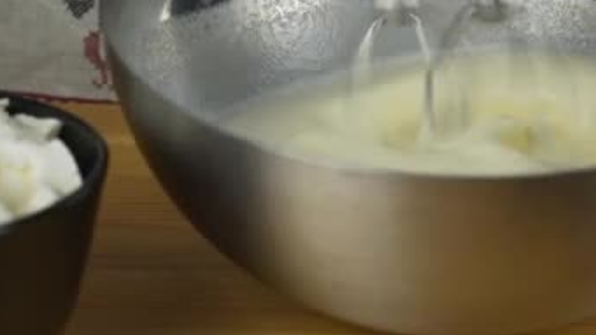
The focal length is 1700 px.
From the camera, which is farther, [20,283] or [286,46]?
[286,46]

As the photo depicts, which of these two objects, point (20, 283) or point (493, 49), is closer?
point (20, 283)

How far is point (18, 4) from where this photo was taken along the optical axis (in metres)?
1.41

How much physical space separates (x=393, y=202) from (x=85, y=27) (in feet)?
2.62

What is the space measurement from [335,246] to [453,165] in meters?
0.08

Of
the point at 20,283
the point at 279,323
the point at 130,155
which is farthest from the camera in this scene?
the point at 130,155

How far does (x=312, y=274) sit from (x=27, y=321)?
119mm

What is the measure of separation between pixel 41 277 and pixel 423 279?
15 centimetres

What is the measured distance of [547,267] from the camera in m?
0.68

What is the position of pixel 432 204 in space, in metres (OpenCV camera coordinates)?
(0.05, 0.01, 0.65)

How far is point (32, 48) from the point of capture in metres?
1.43

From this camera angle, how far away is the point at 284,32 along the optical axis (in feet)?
3.04

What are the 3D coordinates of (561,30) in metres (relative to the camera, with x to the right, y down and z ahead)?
(0.14, -0.07, 0.92)

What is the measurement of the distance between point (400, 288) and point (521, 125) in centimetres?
14

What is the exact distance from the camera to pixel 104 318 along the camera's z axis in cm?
79

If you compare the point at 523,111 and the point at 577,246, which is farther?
the point at 523,111

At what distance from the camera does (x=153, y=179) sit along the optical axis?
0.91m

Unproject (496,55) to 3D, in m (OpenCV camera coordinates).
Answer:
(0.10, -0.06, 0.89)

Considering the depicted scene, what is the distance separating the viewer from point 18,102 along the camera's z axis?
2.50 ft

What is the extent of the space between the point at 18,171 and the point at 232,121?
0.17 meters

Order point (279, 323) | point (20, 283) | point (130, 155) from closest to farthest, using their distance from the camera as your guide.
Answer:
1. point (20, 283)
2. point (279, 323)
3. point (130, 155)

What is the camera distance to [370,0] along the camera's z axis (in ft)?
3.11

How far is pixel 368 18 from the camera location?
94 cm
